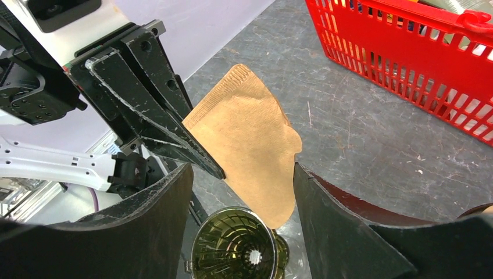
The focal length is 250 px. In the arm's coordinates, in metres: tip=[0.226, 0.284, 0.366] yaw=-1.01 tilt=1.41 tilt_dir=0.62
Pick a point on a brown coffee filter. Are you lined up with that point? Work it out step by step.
Brown coffee filter: pixel (236, 122)
Going straight down, the gripper lands at: (271, 197)
Offset right in the picture ≈ -0.005 m
Offset up in the picture ≈ 0.037 m
Picture right, in the arm's axes = (cos(yaw), sin(yaw)) = (cos(-1.01), sin(-1.01)) = (0.532, -0.847)
Picture up, in the arm's axes = (-sin(yaw), cos(yaw)) = (0.847, 0.532)
Move = offset right × picture right + offset up × picture up = -0.005 × (0.532, -0.847) + 0.037 × (0.847, 0.532) = (0.029, 0.024) m
Target = tip + move = (0.226, 0.284) + (0.029, 0.024) = (0.255, 0.308) m
Length of the move = √(0.029² + 0.024²) = 0.038 m
Lined up (within 0.02 m)? 0.038 ≥ 0.02, so no
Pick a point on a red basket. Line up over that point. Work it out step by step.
Red basket: pixel (394, 49)
Going straight down, the gripper lands at: (271, 197)
Offset right in the picture ≈ 0.174 m
Offset up in the picture ≈ 0.251 m
Picture right, in the arm's axes = (cos(yaw), sin(yaw)) = (cos(-1.01), sin(-1.01)) = (0.532, -0.847)
Picture up, in the arm's axes = (-sin(yaw), cos(yaw)) = (0.847, 0.532)
Move = offset right × picture right + offset up × picture up = 0.174 × (0.532, -0.847) + 0.251 × (0.847, 0.532) = (0.305, -0.014) m
Target = tip + move = (0.226, 0.284) + (0.305, -0.014) = (0.531, 0.270) m
Length of the move = √(0.305² + (-0.014)²) = 0.305 m
Lined up to begin with (within 0.02 m)? 0.305 ≥ 0.02, so no
